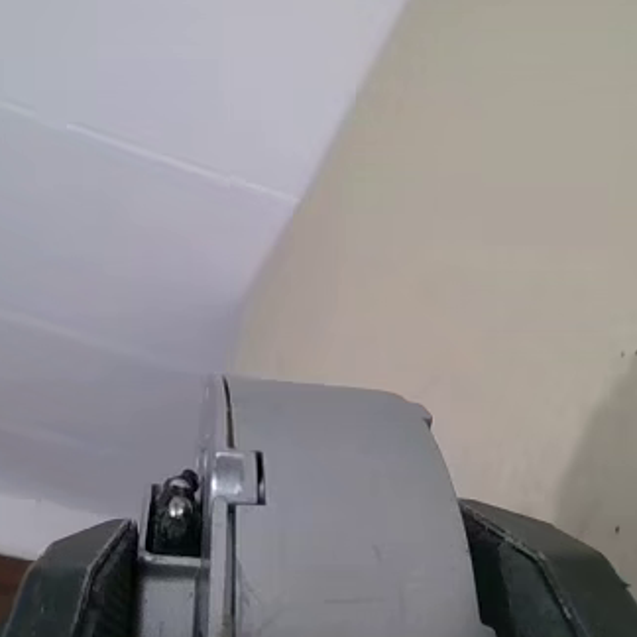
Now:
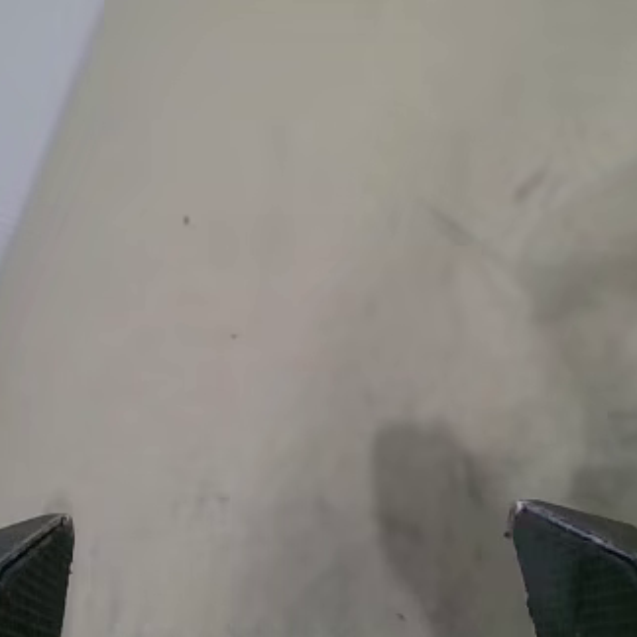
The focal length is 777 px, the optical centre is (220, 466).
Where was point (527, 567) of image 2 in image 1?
on the gripper
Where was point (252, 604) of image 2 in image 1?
hidden
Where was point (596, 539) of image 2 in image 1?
on the gripper
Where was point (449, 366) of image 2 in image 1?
out of view
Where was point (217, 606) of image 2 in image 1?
hidden
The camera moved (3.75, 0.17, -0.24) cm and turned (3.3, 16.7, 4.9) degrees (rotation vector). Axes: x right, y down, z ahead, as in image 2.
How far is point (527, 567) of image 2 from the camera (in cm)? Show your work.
In image 1: it moves with the camera, so can't triangulate
Depth by eye: about 9.7 cm
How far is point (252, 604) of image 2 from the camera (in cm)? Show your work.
In image 1: hidden, so can't triangulate
Depth by eye: about 20.9 cm
